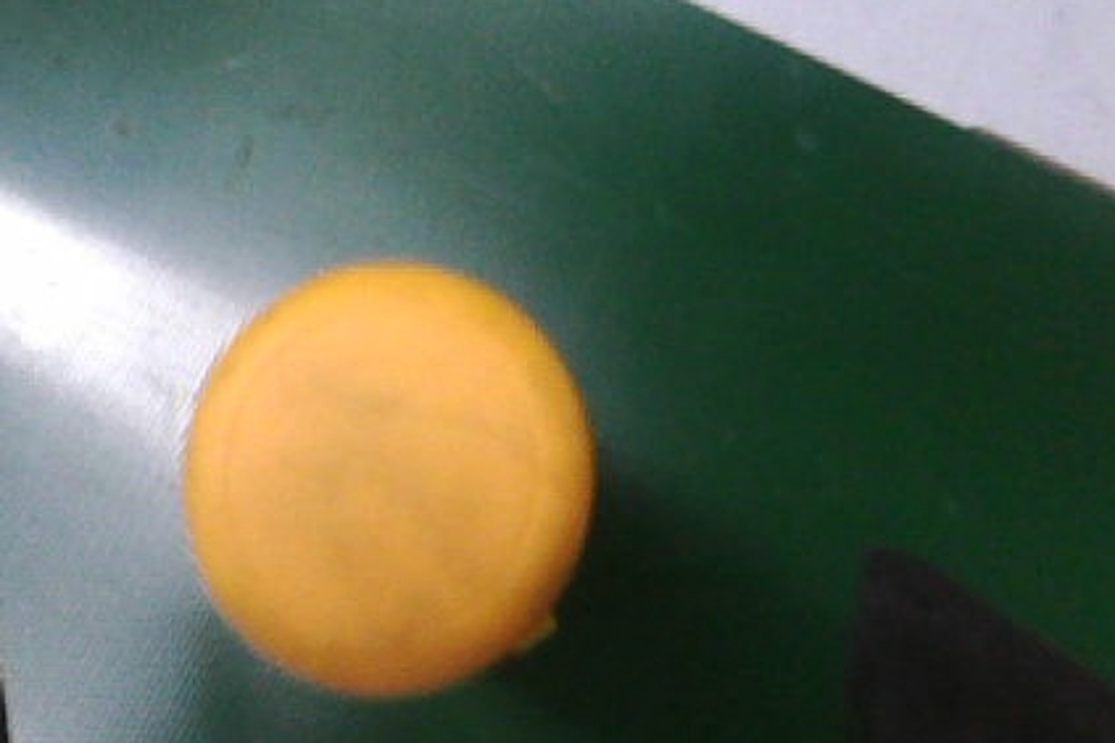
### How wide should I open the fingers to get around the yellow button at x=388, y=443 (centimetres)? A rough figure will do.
4 cm

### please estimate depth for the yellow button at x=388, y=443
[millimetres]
115 mm

